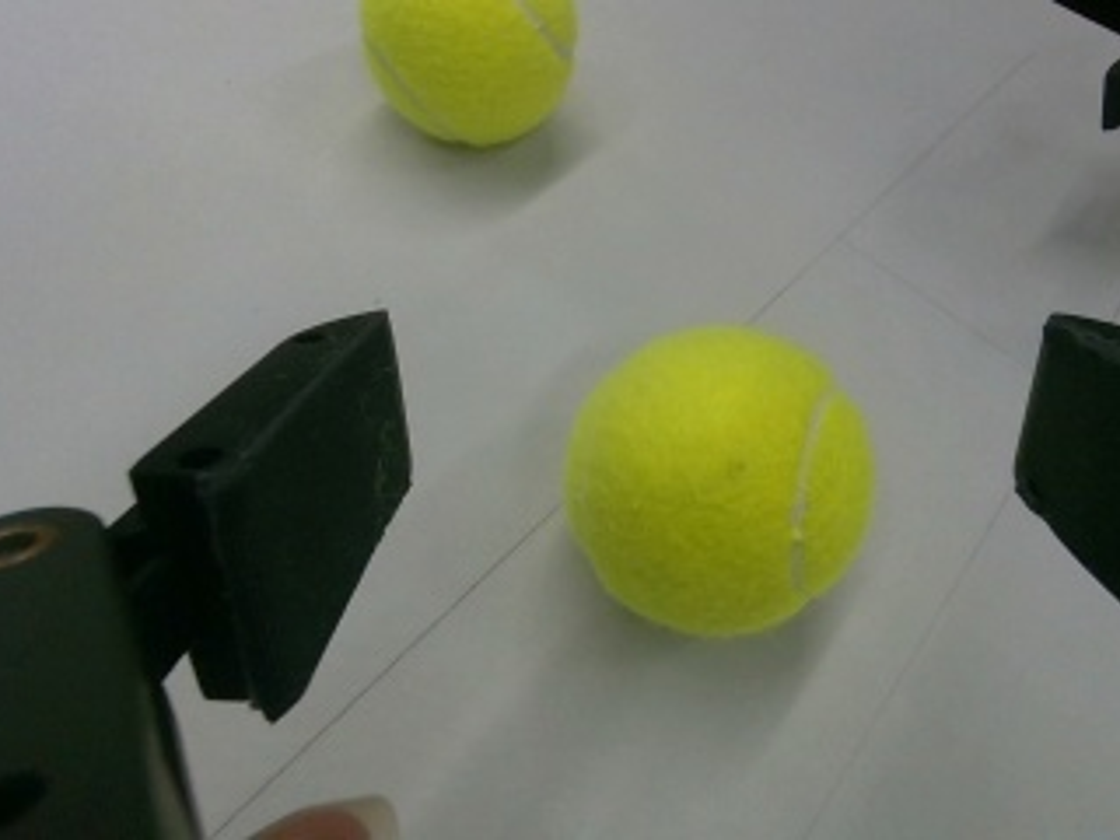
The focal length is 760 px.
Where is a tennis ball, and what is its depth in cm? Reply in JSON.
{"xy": [719, 449], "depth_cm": 13.9}
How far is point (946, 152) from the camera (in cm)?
31.0
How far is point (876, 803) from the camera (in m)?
0.170
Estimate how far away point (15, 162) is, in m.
0.222
